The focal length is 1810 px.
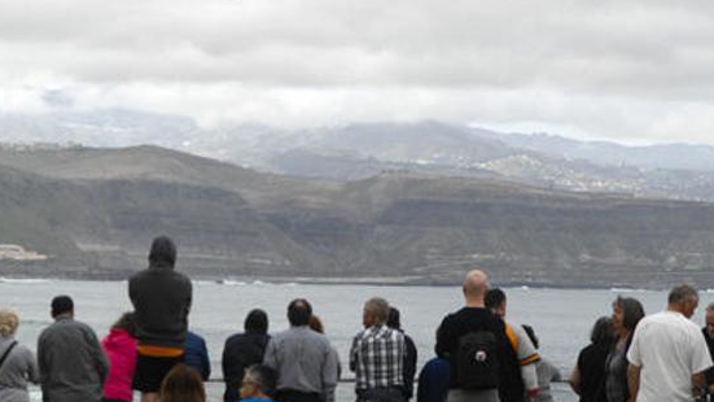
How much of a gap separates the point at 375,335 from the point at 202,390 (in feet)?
10.5

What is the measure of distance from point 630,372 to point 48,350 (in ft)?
13.5

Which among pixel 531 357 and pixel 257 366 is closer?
pixel 257 366

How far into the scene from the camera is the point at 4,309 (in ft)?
47.4

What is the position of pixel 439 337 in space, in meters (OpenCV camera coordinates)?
(0.63, 1.04, 13.77)

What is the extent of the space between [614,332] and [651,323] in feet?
4.65

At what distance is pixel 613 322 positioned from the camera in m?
13.7

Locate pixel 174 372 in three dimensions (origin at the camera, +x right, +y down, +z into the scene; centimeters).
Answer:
(-114, 107, 1129)

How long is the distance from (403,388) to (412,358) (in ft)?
0.81

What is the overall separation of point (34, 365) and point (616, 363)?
4.45 metres

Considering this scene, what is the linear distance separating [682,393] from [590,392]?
66.6 inches

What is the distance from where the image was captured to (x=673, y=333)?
12.6m

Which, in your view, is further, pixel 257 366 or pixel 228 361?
pixel 228 361

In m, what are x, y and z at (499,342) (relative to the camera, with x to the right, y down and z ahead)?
(1.09, 1.08, 13.83)

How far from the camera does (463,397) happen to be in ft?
45.1

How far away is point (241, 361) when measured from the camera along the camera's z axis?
1456 centimetres

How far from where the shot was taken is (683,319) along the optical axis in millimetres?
12618

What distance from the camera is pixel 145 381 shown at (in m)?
13.7

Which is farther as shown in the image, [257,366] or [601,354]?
[601,354]

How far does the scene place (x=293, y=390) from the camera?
13982 mm

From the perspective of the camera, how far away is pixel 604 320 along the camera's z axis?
13994mm
